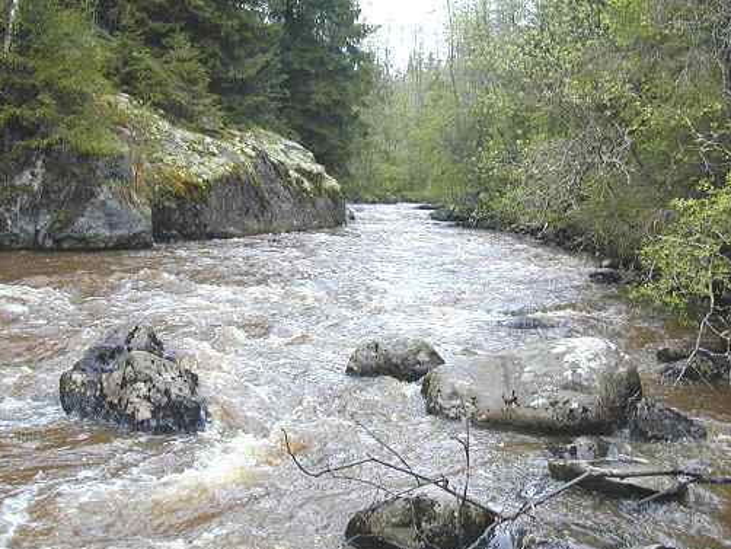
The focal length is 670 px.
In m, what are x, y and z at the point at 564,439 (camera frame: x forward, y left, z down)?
(5.70, -1.68, 1.39)

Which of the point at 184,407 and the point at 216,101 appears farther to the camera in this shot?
the point at 216,101

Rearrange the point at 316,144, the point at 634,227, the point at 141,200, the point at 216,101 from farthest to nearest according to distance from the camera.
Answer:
the point at 316,144, the point at 216,101, the point at 141,200, the point at 634,227

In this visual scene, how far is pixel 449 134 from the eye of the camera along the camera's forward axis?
2973 centimetres

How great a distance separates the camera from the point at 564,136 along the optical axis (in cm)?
1327

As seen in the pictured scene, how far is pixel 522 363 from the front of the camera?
6469mm

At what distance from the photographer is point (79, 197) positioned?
12.8 metres

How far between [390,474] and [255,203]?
13.6 meters

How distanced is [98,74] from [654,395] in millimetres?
11505

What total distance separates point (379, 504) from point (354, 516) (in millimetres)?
185

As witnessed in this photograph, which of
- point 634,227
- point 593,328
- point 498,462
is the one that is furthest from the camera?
point 634,227

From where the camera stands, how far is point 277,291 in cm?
1063

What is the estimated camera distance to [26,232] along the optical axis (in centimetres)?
1232

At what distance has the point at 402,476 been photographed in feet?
16.1

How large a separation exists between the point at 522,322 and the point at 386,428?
3.92 meters

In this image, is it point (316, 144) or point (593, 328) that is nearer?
point (593, 328)

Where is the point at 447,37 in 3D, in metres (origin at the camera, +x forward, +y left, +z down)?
(32.65, -3.97, -11.46)

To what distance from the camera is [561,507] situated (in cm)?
448

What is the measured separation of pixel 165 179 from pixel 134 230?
195 centimetres

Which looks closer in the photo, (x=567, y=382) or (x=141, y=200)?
(x=567, y=382)

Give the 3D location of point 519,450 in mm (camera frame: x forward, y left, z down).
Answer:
(5428, -1238, 1421)

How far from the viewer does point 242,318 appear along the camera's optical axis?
8.88m

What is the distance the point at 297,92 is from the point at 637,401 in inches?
892
